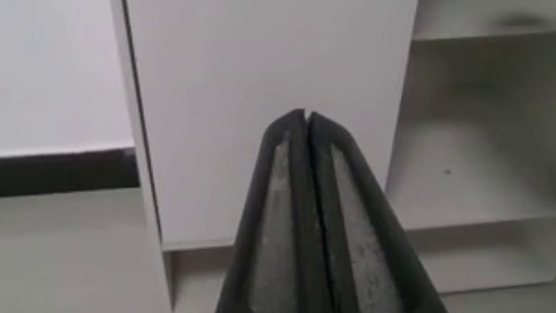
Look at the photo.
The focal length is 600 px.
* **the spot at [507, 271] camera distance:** 71 centimetres
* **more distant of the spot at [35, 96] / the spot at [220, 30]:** the spot at [35, 96]
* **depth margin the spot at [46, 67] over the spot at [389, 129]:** 15 centimetres
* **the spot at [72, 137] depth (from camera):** 72 centimetres
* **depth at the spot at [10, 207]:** 73 centimetres
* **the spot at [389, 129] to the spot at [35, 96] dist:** 41 centimetres
